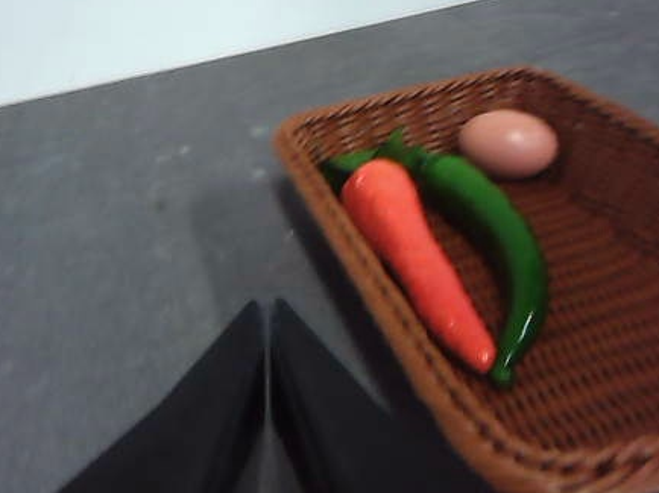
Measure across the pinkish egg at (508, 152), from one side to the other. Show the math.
Physical span ≈ 4.4 cm
Opposite edges: (508, 109), (508, 178)
Span in pixels = 178 − 109 = 69 px
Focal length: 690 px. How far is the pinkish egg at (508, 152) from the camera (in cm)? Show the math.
Distance from the camera = focal length × physical span ÷ span in pixels = 690 × 4.4 ÷ 69 = 44.0 cm
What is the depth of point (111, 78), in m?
0.75
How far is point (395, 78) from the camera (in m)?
0.66
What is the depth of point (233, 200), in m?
0.49
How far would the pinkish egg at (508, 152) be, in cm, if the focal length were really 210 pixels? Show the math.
Distance from the camera = focal length × physical span ÷ span in pixels = 210 × 4.4 ÷ 69 = 13.4 cm
